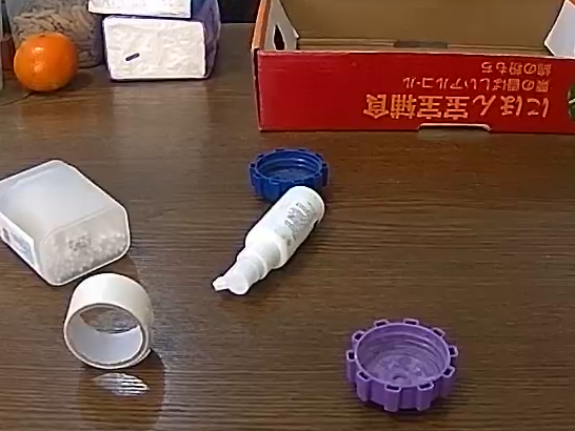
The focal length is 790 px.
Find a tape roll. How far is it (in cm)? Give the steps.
Location: (107, 323)
Edge pixels: (108, 272), (108, 368)
Apparent size = 368 - 272 = 96 px
Actual size ≈ 5.1 cm
Distance from the camera = focal length · actual size / apparent size = 790 · 5.1 / 96 = 42.0 cm
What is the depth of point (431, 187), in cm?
57.5
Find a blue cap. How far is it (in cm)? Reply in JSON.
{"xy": [294, 166], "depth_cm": 57.0}
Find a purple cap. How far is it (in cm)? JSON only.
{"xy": [399, 366], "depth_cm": 39.4}
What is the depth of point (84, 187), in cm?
49.4
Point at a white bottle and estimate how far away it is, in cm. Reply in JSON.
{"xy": [271, 242], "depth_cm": 46.7}
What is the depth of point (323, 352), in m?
0.421
